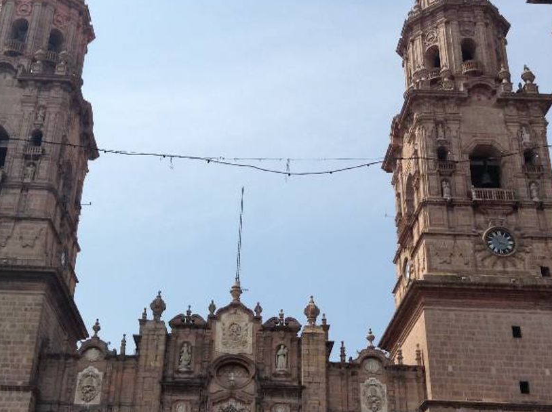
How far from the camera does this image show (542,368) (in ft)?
82.5

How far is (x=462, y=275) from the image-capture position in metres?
26.9

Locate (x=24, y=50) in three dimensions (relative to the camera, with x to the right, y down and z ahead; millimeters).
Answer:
(-10085, -6241, 32150)

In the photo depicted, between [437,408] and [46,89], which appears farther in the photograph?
[46,89]

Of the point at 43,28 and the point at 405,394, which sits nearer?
the point at 405,394

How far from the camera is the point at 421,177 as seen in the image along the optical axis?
2968 cm

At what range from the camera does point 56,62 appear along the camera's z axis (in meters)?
32.3

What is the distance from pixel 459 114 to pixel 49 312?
1669cm

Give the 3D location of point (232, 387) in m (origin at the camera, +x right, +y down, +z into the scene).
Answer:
(-1.40, 5.79, 25.36)

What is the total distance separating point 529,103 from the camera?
3114 centimetres

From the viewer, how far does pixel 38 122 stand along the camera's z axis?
29.6 m

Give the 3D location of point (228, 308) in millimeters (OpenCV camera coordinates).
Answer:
(-1615, 3468, 26896)

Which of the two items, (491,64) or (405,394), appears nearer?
(405,394)

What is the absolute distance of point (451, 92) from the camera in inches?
1223

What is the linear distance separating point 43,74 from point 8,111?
1.97m

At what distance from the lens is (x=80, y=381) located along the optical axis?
25314 mm

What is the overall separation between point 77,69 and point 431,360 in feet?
63.0

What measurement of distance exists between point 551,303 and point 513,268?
1.70 meters

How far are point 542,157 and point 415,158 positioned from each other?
4.92 meters

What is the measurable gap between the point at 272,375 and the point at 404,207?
9857 mm

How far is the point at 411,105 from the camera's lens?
31.2 m
